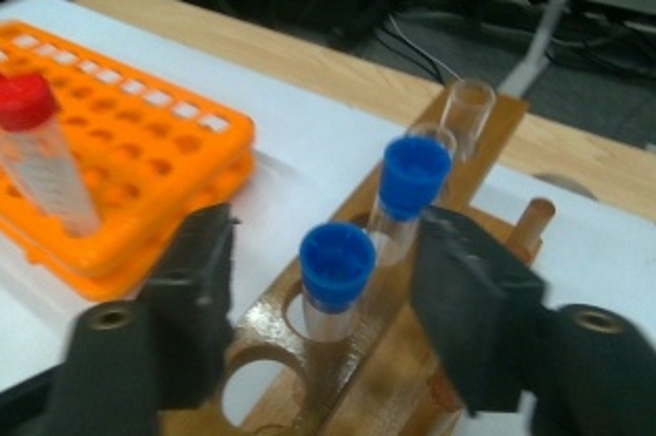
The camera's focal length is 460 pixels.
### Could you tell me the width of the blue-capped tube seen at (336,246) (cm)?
1.3 centimetres

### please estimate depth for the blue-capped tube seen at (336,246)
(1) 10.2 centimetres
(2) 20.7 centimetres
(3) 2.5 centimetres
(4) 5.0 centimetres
1

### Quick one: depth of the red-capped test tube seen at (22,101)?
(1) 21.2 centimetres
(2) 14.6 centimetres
2

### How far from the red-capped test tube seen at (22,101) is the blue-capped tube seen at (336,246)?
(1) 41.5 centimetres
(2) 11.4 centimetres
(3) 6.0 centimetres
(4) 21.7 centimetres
2

